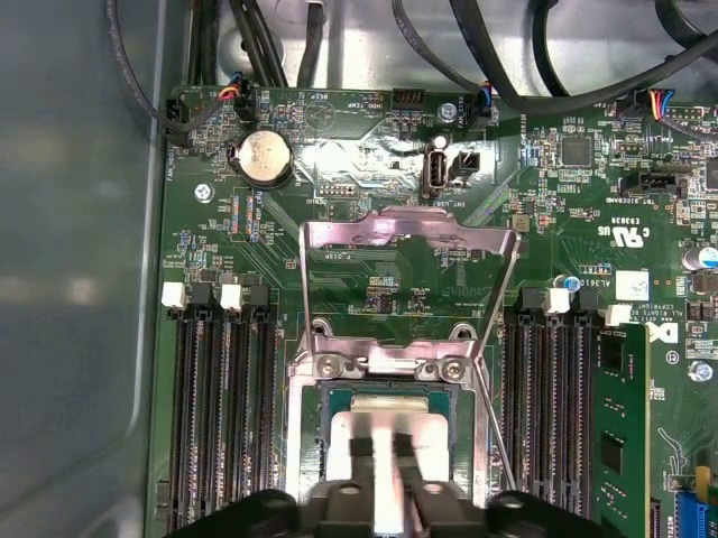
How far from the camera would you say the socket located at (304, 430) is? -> 16.7 centimeters
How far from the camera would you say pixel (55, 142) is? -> 11.5 centimeters
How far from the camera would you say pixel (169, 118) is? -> 16.8 centimeters
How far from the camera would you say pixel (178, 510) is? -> 16.4 centimeters
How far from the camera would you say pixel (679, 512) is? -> 16.7 centimeters
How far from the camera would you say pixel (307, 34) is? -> 19.4 centimeters
